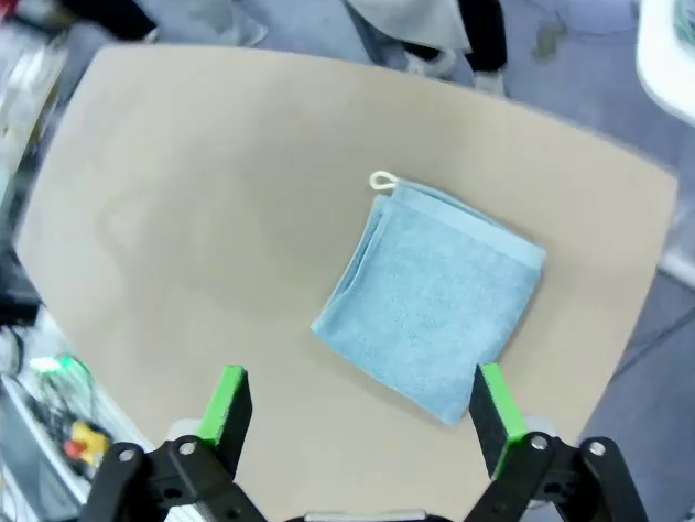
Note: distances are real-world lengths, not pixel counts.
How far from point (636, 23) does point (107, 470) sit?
1819mm

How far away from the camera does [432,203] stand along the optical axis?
381 millimetres

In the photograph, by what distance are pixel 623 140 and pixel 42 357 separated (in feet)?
5.915

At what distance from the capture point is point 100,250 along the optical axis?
60.9cm

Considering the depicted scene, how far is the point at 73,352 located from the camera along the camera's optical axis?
812 millimetres

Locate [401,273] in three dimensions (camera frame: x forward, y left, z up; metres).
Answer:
(0.381, -0.052, -0.012)

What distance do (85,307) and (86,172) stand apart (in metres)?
0.283

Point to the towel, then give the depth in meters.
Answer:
[436,298], 0.363 meters

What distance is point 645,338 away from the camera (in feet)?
3.137

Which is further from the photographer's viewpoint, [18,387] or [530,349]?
[18,387]

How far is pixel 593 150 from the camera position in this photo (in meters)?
0.349

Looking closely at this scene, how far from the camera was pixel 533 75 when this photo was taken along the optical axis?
1.197 m

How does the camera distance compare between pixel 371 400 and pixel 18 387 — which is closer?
pixel 371 400

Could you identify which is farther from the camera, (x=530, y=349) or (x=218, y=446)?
(x=530, y=349)

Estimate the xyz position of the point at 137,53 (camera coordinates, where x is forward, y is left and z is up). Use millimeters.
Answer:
(697, 454, 449)

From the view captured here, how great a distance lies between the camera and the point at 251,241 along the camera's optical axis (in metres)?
0.480

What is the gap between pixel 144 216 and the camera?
57.1 centimetres

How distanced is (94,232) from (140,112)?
0.236 meters
